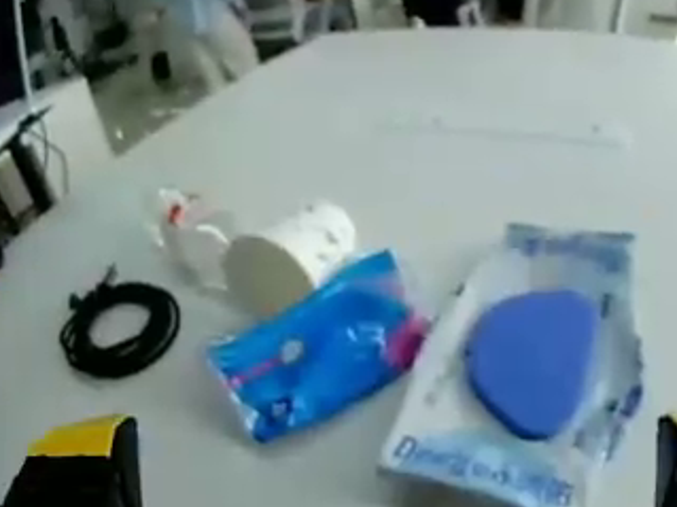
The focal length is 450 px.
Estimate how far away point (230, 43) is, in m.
2.533
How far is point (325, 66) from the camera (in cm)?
85.9
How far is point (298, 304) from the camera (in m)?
0.258
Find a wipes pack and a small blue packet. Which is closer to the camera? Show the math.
Wipes pack: pixel (448, 438), depth ≈ 20.5 cm
Small blue packet: pixel (349, 340), depth ≈ 25.9 cm
Compare the depths: 20.5 < 25.9
Answer: wipes pack
